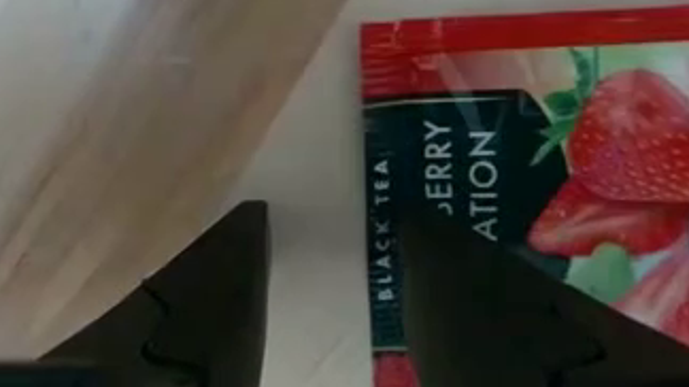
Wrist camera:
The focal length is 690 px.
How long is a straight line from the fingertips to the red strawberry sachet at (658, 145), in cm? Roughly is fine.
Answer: Roughly 5 centimeters.
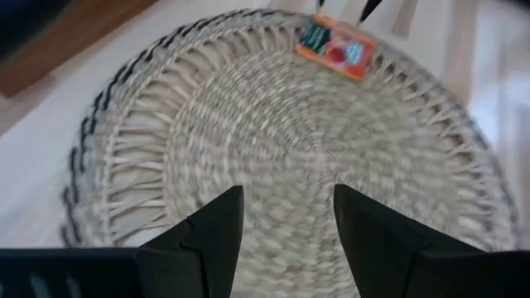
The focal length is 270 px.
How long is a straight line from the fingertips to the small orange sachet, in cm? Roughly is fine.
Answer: Roughly 23 centimeters.
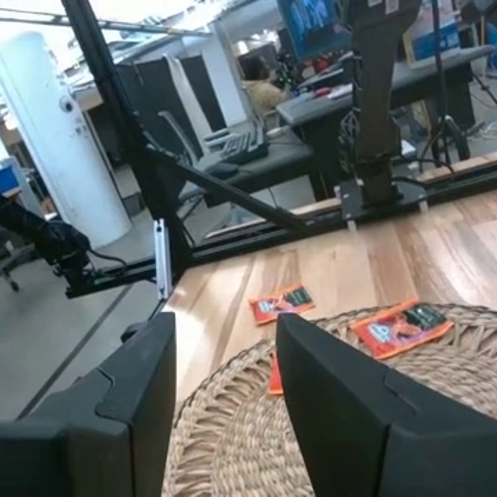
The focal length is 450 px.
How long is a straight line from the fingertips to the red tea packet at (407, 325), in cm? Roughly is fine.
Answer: Roughly 38 centimeters.
